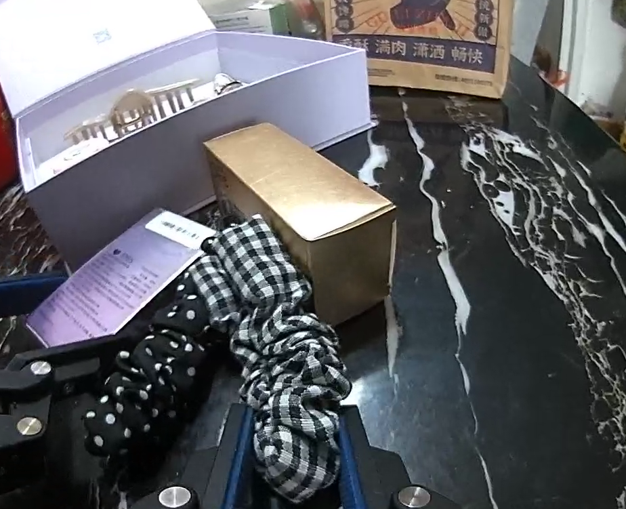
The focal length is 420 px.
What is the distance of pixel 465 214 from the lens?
0.671 ft

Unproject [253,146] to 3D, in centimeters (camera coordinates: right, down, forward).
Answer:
(-2.6, -5.0, 18.4)

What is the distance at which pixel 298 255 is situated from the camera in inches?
5.41

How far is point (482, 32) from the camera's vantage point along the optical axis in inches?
11.30

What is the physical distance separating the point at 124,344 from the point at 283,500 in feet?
0.252

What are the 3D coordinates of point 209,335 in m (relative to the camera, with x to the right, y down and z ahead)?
(-0.037, 0.029, 0.144)

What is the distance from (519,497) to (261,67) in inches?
14.55

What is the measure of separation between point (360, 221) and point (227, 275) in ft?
0.168

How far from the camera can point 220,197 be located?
0.207 m

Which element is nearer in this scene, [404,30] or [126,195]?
[126,195]

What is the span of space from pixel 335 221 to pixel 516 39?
587 mm

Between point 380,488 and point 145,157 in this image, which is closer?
point 380,488

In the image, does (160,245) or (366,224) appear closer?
(366,224)

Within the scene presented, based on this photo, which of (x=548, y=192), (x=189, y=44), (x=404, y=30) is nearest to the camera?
(x=548, y=192)

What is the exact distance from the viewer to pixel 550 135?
0.270 metres

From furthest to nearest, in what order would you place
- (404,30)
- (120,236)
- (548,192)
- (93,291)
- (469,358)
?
(404,30)
(548,192)
(120,236)
(93,291)
(469,358)

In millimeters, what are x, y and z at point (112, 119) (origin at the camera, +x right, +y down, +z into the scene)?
(-150, -107, 281)

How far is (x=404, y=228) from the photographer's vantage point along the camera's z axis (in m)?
0.200

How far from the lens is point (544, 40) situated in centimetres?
169.8

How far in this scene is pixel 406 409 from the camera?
0.130 metres

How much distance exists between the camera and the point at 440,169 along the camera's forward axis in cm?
23.9
